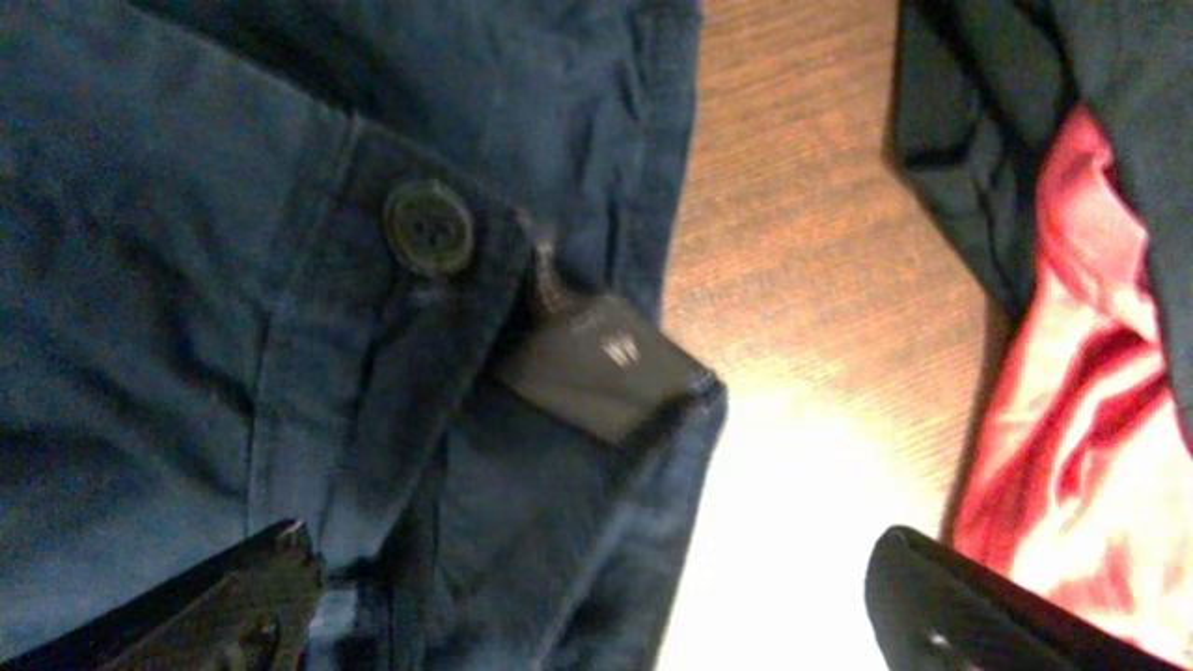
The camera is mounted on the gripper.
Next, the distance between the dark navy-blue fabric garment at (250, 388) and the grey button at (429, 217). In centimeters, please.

6.5 centimeters

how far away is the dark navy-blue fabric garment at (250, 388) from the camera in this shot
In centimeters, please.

15.8 centimeters

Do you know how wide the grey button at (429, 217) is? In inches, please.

0.9 inches

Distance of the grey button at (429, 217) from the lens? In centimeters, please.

16.3 centimeters

